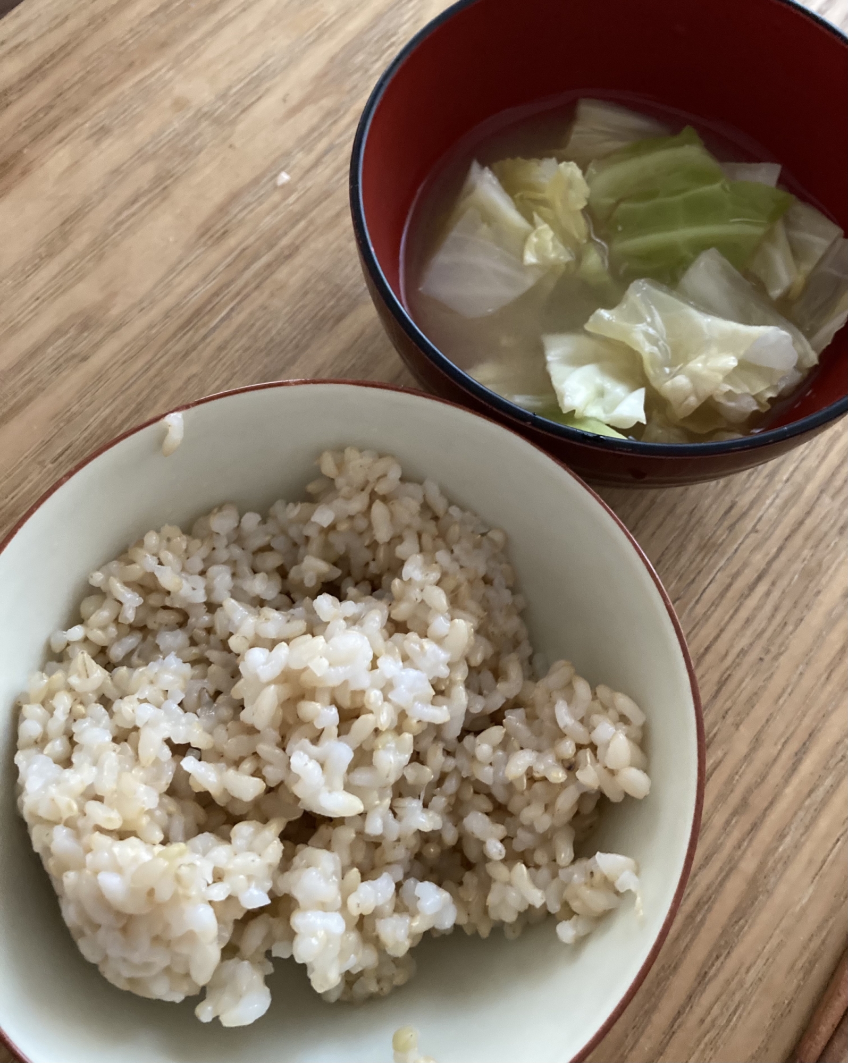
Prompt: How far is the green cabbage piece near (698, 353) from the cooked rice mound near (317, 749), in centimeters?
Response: 10.3 centimeters

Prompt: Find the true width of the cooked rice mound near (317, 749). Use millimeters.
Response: 97 millimeters

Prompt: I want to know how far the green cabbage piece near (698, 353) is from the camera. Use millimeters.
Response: 243 millimeters

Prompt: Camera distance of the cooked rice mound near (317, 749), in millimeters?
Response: 200 millimeters

